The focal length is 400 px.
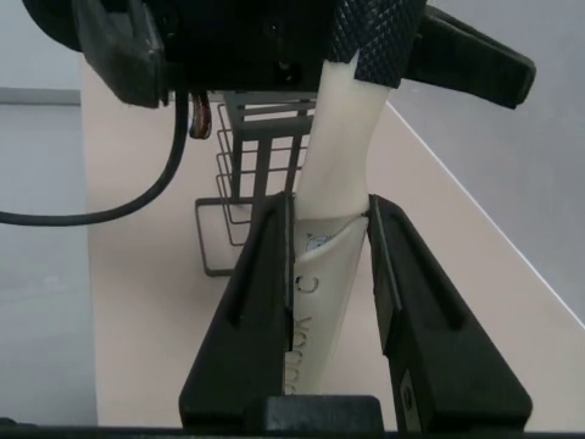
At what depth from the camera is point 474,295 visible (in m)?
0.56

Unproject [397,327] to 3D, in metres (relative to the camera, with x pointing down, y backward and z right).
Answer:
(0.023, -0.086, 0.023)

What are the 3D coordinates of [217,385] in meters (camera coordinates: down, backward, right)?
(0.028, -0.068, -0.013)

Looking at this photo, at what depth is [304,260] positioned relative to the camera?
112 mm

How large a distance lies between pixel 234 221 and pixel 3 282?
1.16 m

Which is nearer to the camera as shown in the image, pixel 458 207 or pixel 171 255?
pixel 171 255

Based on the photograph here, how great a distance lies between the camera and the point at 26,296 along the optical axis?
1.27 metres

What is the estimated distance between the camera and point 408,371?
7.8 cm

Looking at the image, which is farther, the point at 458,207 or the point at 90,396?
the point at 90,396

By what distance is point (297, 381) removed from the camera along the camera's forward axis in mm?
135

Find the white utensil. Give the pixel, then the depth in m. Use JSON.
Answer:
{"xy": [346, 159], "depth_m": 0.102}

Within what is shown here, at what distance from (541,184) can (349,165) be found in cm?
59.8

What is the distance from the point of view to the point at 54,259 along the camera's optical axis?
4.524 feet

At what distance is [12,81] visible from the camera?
1.75m

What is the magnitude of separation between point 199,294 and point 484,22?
62.3 cm

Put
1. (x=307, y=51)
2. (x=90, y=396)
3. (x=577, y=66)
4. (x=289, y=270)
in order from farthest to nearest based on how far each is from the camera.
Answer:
(x=90, y=396), (x=577, y=66), (x=307, y=51), (x=289, y=270)

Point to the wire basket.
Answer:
(260, 159)

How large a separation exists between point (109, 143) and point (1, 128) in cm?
155.2

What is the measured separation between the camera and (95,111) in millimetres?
645
